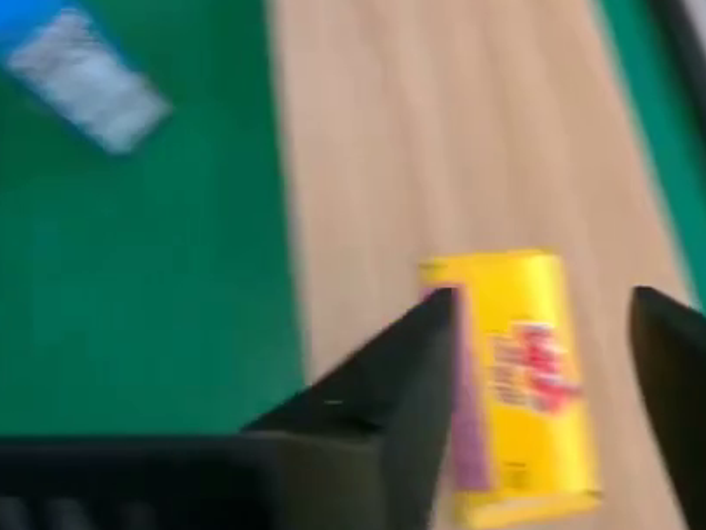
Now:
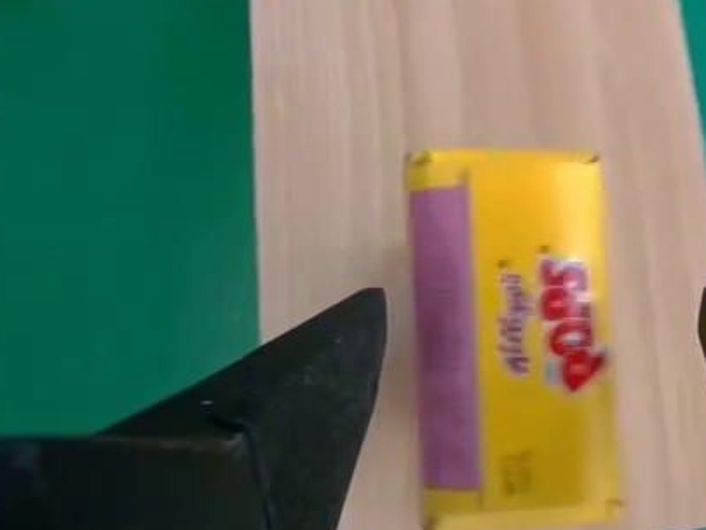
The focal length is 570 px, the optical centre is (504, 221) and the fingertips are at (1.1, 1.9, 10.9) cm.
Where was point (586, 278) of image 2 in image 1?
[554, 335]
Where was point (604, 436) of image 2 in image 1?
[579, 445]
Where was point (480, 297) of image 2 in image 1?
[478, 353]
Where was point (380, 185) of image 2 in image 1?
[399, 288]
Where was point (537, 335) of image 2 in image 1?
[523, 378]
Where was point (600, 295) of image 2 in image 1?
[567, 346]
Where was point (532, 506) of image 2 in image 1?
[530, 497]
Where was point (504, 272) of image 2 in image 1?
[494, 335]
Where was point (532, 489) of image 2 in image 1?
[530, 485]
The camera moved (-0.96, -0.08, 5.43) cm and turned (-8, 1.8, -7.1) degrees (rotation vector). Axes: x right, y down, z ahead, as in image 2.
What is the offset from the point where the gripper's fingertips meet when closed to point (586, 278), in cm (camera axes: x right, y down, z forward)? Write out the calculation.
Match in image 1: (554, 335)
Lens distortion: small
Corrected for the turn = (554, 335) rotated by (8, -1.8, 7.1) degrees = (526, 258)
Shift in x = 526 - 586 = -60 px
Pixels from centre = 526 - 504 = 22 px
Depth = (focal length * move right - pixels from centre * move ahead) / shift = (570 * (-0.96) - 22 * 5.43) / (-60) = (-547.2 - 119.46) / (-60) = -666.66 / (-60) = 11.1 cm
Right of the camera = (x - centre x) * depth / focal length = (586 - 504) * 11.1 / 570 = 1.6 cm
Down from the camera = (y - centre y) * depth / focal length = (278 - 221) * 11.1 / 570 = 1.1 cm
Offset = (right, down, depth) - fingertips = (1.6, 1.1, 11.1) - (1.1, 1.9, 10.9) = (0.5, -0.8, 0.2) cm
Between the fingers? yes
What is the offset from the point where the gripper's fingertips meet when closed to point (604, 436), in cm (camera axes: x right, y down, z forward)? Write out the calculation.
Match in image 1: (579, 445)
Lens distortion: small
Corrected for the turn = (579, 445) rotated by (8, -1.8, 7.1) degrees = (536, 363)
Shift in y = 363 - 436 = -73 px
Pixels from centre = 363 - 221 = 142 px
Depth = (focal length * move down - pixels from centre * move ahead) / shift = (570 * (-0.08) - 142 * 5.43) / (-73) = (-45.6 - 771.06) / (-73) = -816.66 / (-73) = 11.2 cm
Right of the camera = (x - centre x) * depth / focal length = (604 - 504) * 11.2 / 570 = 2.0 cm
Down from the camera = (y - centre y) * depth / focal length = (436 - 221) * 11.2 / 570 = 4.2 cm
Offset = (right, down, depth) - fingertips = (2.0, 4.2, 11.2) - (1.1, 1.9, 10.9) = (0.9, 2.3, 0.3) cm
Between the fingers? no
